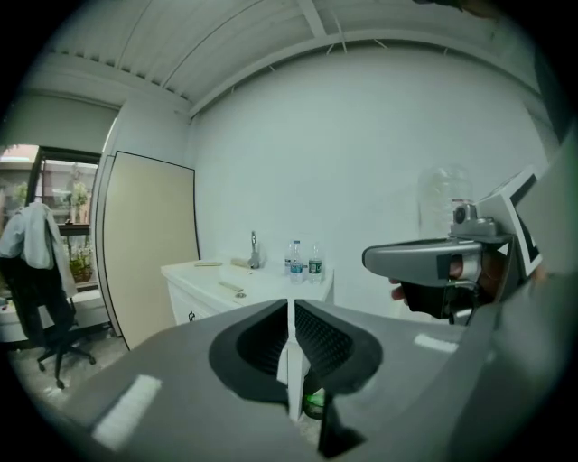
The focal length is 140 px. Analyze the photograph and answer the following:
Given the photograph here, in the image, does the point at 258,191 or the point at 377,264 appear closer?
the point at 377,264

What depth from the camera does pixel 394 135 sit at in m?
0.578

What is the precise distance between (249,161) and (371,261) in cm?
116.7

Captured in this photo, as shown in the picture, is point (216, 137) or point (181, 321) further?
point (216, 137)

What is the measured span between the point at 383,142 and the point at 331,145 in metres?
0.308

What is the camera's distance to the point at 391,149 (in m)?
0.596

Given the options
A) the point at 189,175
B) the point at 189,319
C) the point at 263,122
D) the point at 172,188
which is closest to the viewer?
the point at 189,319

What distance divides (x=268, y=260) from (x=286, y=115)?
1.135m

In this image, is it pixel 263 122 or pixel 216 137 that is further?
pixel 216 137

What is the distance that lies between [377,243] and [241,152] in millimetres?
1255

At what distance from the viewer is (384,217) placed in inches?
25.43

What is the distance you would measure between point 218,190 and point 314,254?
1.096m

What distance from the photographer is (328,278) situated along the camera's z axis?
28.93 inches

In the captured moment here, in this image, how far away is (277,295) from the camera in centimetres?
56.2

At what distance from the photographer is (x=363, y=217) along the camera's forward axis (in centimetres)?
69.3

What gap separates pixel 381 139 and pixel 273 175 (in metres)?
0.736

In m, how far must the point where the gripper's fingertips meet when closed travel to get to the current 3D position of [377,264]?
0.082

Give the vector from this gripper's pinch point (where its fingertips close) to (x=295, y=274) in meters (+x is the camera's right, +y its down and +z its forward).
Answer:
(0.020, 0.170, 0.571)

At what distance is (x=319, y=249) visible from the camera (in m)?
0.804

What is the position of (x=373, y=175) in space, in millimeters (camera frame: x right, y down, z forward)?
(458, -310, 654)

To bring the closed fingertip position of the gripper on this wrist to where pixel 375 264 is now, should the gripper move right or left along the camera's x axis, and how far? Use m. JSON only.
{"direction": "right", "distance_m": 0.077}

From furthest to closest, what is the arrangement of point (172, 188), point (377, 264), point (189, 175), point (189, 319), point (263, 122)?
1. point (189, 175)
2. point (172, 188)
3. point (263, 122)
4. point (189, 319)
5. point (377, 264)

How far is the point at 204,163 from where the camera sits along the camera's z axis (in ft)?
4.352

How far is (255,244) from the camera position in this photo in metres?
0.924

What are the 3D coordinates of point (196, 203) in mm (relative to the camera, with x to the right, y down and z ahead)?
(-1082, -324, 1378)

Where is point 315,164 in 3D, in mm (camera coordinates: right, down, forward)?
(158, -419, 797)

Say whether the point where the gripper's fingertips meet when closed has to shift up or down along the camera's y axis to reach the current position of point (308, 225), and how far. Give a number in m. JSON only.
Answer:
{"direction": "up", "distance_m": 0.092}
